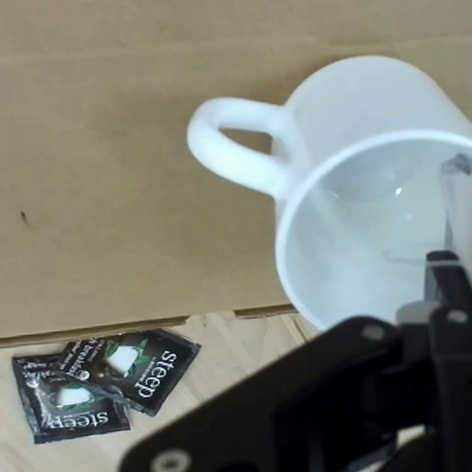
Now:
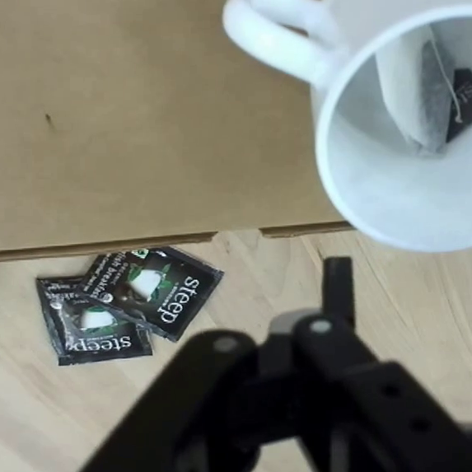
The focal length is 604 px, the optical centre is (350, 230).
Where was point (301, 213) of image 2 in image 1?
[273, 295]
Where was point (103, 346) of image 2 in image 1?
[79, 422]
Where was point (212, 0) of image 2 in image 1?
[181, 104]
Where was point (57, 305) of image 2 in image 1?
[33, 383]
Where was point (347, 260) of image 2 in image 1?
moved
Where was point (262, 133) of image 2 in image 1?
[232, 222]
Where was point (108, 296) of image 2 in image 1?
[84, 374]
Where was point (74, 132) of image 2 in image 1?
[49, 227]
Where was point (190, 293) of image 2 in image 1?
[167, 367]
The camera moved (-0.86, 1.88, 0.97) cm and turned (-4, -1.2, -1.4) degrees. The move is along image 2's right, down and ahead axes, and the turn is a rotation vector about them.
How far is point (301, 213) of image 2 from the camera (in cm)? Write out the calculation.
Same point in image 1: (273, 295)
Lens distortion: small
Without the rotation = (273, 295) rotated by (4, 1.2, 1.4) degrees = (285, 251)
Disparity in y = 251 - 213 = 38 px
Pixels from centre = 251 - 230 = 21 px
Depth = (focal length * move down - pixels from centre * move ahead) / disparity = (604 * 1.88 - 21 * 0.97) / 38 = (1135.52 - 20.37) / 38 = 1115.15 / 38 = 29.3 cm
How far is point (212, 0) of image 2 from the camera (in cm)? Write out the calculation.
Same point in image 1: (181, 104)
Lens distortion: small
Without the rotation = (181, 104) rotated by (4, 1.2, 1.4) degrees = (195, 56)
Disparity in y = 56 - 0 = 56 px
Pixels from centre = 56 - 230 = -174 px
Depth = (focal length * move down - pixels from centre * move ahead) / disparity = (604 * 1.88 - (-174) * 0.97) / 56 = (1135.52 - (-168.78)) / 56 = 1304.3 / 56 = 23.3 cm
